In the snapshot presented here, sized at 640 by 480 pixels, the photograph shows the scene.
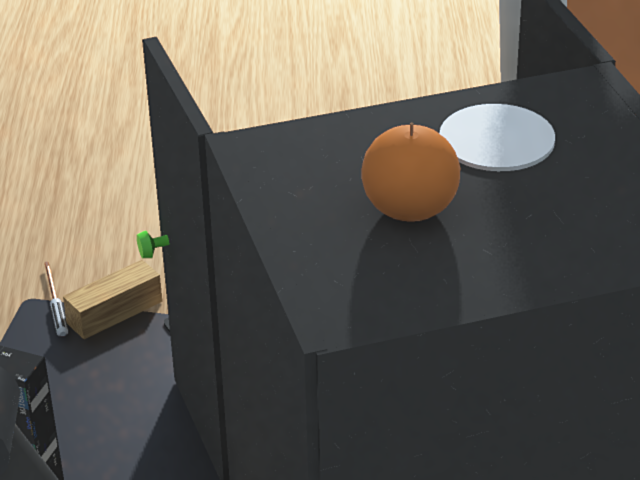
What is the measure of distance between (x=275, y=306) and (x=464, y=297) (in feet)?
0.45

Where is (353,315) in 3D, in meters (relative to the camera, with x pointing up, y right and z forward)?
(-0.054, 0.024, 1.171)

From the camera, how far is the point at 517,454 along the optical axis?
49.52 inches

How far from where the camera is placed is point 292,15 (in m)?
2.37

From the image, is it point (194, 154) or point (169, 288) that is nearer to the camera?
point (194, 154)

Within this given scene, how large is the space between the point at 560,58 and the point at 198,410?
49.6 centimetres

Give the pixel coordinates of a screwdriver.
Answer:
(56, 307)

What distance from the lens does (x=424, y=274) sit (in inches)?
47.54

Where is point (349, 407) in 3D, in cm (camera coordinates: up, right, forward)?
(-11.9, 2.1, 117.6)

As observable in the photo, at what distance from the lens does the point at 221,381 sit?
60.07 inches

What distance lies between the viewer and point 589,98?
1396 mm

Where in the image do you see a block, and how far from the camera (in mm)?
(112, 299), 1796 mm

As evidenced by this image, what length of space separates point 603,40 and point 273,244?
192.0cm

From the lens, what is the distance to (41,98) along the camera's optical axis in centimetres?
219.9

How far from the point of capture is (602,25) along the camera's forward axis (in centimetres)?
302.0

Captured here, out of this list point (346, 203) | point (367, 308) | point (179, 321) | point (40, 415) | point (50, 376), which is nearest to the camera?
point (367, 308)

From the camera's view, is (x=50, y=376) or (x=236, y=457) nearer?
(x=236, y=457)

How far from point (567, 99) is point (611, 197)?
0.473 ft

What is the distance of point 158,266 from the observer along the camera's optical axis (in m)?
1.90
